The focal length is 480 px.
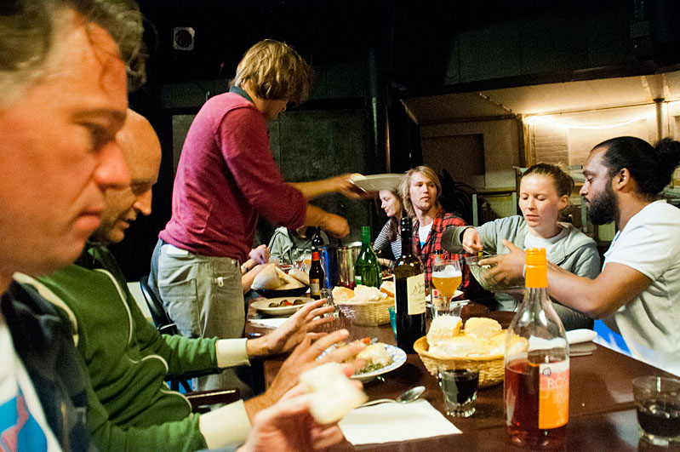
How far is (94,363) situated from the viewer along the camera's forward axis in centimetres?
96

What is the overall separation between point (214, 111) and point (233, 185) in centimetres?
32

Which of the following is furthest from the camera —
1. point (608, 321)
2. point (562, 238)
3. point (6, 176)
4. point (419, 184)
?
point (419, 184)

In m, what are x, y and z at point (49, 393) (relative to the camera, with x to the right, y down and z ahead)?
(-0.36, 0.21, 0.60)

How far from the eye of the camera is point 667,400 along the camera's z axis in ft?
2.62

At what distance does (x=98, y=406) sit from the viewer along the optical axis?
0.85 metres

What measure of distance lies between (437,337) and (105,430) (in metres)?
0.68

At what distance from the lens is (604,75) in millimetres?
5965

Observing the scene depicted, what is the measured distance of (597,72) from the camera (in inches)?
234

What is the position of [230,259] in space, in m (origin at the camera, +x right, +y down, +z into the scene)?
(-0.47, 0.14, 2.04)

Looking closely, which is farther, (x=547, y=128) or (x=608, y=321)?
(x=547, y=128)

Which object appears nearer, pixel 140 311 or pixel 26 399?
pixel 26 399

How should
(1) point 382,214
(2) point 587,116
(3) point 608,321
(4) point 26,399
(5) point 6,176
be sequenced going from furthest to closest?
(2) point 587,116 → (1) point 382,214 → (3) point 608,321 → (4) point 26,399 → (5) point 6,176

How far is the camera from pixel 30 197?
42 cm

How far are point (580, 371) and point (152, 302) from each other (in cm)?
189

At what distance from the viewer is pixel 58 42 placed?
45cm

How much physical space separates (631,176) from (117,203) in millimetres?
1892

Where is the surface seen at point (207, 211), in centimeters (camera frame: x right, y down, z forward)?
(-55, -6, 199)

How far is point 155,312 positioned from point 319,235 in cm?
295

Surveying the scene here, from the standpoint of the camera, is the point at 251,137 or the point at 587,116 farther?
the point at 587,116

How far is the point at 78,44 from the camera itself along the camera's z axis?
464 mm

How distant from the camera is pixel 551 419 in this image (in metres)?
0.79

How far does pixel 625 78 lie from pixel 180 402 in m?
8.87
